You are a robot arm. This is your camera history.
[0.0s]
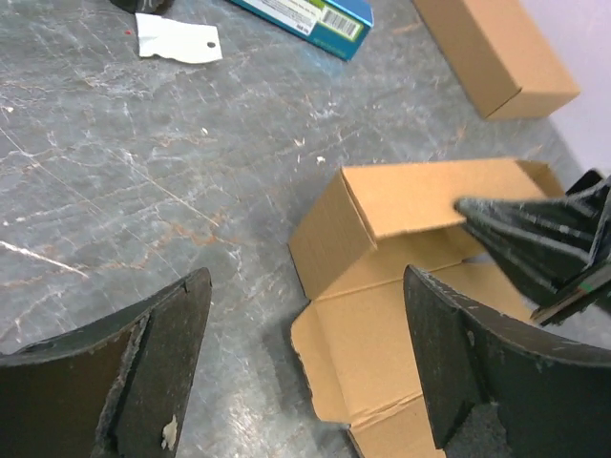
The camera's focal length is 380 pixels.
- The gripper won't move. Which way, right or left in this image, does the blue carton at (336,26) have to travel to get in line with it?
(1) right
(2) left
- (2)
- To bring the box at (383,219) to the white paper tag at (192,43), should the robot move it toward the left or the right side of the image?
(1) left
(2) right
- (1)
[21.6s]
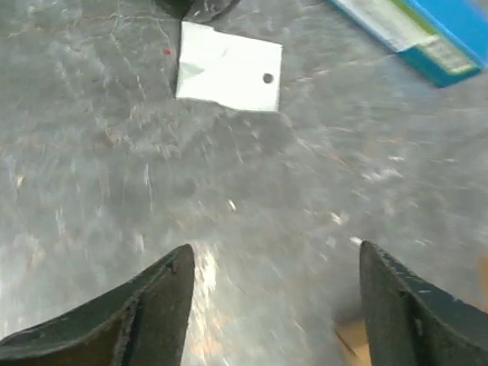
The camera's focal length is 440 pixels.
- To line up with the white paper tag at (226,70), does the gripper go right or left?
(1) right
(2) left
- (2)
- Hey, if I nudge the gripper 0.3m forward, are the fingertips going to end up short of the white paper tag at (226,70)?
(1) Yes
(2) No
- (2)
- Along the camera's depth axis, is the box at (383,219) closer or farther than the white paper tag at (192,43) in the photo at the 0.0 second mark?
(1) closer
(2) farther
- (1)
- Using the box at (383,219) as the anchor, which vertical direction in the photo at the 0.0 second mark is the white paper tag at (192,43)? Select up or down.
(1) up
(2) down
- (1)
